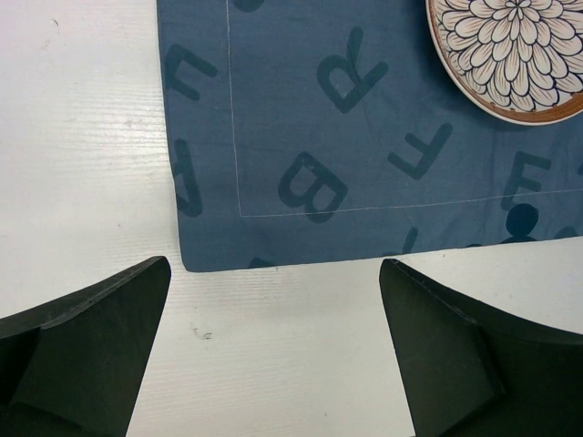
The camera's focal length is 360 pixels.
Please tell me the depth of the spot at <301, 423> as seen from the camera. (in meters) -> 0.341 m
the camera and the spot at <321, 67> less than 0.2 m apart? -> No
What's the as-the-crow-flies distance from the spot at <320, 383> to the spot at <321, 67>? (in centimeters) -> 28.4 cm
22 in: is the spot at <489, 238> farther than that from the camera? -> No
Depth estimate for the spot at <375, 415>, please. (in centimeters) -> 35.5 cm
